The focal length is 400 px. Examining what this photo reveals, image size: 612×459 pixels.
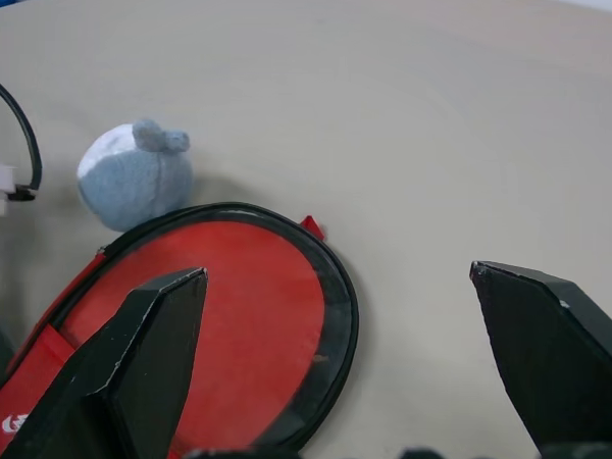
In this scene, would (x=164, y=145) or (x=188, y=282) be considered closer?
(x=188, y=282)

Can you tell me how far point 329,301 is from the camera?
9.61 inches

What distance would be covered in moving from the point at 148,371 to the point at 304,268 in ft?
0.640

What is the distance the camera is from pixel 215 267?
267 mm

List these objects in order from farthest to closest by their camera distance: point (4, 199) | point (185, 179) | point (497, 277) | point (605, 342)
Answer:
1. point (185, 179)
2. point (4, 199)
3. point (497, 277)
4. point (605, 342)

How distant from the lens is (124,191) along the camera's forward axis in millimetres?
285

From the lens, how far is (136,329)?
66mm

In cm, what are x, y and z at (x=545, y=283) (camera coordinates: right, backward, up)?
(4.6, -7.8, -1.0)

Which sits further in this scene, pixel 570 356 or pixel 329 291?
pixel 329 291

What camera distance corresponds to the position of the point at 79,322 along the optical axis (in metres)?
0.250

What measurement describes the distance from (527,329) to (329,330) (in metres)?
0.160

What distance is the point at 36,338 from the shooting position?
0.239 metres

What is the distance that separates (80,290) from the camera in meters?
0.260

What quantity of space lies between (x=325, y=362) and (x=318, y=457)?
47 mm

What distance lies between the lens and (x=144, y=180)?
28.7 cm

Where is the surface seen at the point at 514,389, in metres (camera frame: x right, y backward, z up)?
(0.043, -0.084, -0.033)

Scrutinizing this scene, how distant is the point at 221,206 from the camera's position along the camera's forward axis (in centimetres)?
29.7

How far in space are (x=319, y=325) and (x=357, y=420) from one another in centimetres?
5.4

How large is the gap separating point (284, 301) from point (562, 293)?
18.5 centimetres

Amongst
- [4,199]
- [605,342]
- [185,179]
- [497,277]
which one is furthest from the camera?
[185,179]

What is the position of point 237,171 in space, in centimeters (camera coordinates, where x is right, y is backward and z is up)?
(-5.9, -34.0, 4.9)

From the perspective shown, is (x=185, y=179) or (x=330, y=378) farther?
(x=185, y=179)
